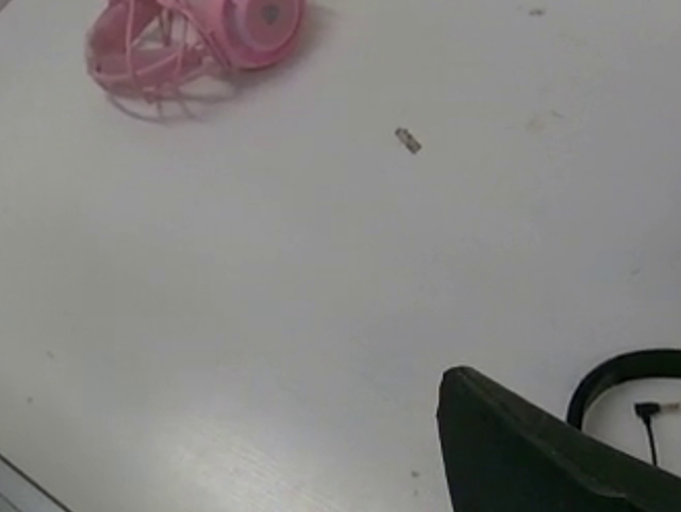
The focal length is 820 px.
- What is the depth value of the spot at x=514, y=299? In cm, please. Answer in a sentence.
- Relative to the camera, the spot at x=514, y=299 sits at a depth of 57.7 centimetres.
- What's the range from the camera to the spot at x=549, y=384? In cm, please. Answer in a sentence.
- The spot at x=549, y=384 lies at roughly 53.9 centimetres from the camera.
- Determine whether the spot at x=537, y=202 is positioned at a distance of less than 30 centimetres from the camera. Yes or no?
- no
- Distance from camera: which is greater, the spot at x=570, y=376 or the spot at x=40, y=21? Answer in a sentence.
- Looking at the spot at x=570, y=376 and the spot at x=40, y=21, the one further back is the spot at x=40, y=21.
- So how far away from us is the spot at x=388, y=241 in this picture? In cm, please. Answer in a sentence.
- The spot at x=388, y=241 sits 62.4 centimetres from the camera.
